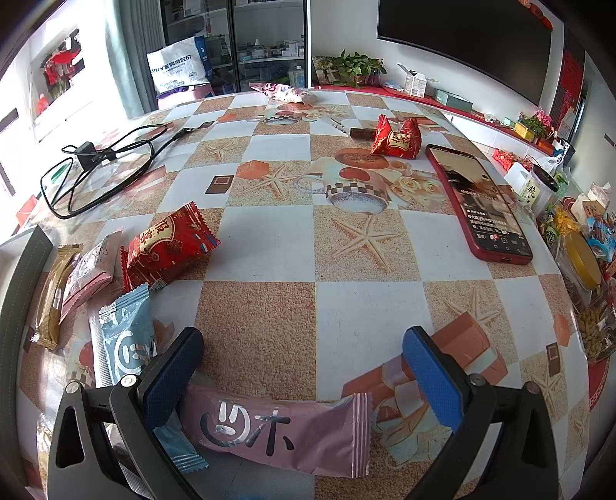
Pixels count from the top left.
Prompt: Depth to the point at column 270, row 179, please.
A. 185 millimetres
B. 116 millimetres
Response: A. 185 millimetres

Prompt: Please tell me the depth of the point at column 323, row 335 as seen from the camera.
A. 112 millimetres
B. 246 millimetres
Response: A. 112 millimetres

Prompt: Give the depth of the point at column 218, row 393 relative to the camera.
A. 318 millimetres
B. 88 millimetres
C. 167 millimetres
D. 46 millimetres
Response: B. 88 millimetres

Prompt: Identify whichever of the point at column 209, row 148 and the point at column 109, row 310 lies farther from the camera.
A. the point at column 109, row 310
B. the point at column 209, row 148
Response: B. the point at column 209, row 148

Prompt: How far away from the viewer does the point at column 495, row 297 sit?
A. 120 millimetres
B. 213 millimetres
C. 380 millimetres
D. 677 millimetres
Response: A. 120 millimetres

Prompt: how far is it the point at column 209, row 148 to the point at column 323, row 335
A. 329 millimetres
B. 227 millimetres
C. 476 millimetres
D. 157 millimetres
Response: B. 227 millimetres

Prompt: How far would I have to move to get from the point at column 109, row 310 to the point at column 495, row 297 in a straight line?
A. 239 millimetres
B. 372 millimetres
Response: A. 239 millimetres

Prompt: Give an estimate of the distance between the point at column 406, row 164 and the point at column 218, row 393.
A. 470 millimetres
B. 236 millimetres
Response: B. 236 millimetres

